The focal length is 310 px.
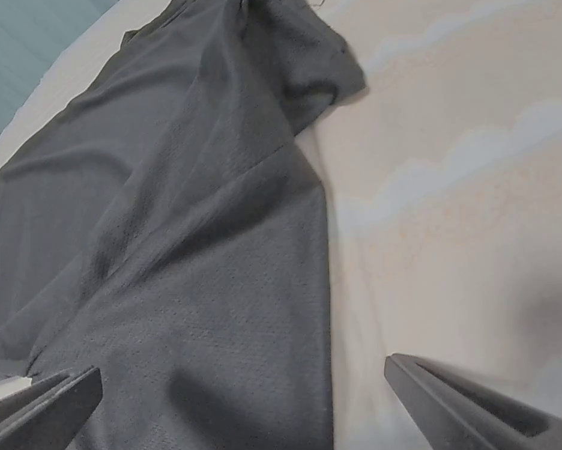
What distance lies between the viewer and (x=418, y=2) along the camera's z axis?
15.2 centimetres

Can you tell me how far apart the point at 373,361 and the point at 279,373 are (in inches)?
1.17

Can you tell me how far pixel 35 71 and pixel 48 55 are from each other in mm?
176

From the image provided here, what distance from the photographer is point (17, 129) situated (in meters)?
0.637

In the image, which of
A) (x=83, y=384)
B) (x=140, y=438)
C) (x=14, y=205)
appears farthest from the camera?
(x=14, y=205)

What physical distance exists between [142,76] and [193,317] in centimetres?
26.0

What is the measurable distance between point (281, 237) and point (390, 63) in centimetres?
10.0

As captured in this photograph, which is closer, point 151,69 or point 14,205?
point 151,69

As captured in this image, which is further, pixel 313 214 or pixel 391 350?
pixel 313 214

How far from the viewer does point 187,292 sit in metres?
0.120

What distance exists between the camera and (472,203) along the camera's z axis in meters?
0.094

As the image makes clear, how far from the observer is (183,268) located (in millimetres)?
124

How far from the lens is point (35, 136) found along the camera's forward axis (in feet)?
1.283

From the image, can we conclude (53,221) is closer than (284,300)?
No

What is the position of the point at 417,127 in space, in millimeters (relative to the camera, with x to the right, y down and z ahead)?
(54, -37, 116)

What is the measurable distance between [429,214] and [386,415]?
6.2 cm

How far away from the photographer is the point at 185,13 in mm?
296

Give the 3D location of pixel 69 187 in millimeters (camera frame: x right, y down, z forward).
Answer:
(-186, -33, 236)

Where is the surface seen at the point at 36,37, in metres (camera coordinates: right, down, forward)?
(-1.393, -1.103, 1.290)

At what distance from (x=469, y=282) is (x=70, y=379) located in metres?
0.118

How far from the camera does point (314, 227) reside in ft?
0.384

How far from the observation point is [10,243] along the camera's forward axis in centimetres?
25.2

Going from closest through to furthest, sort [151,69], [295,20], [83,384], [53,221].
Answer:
[83,384], [295,20], [53,221], [151,69]
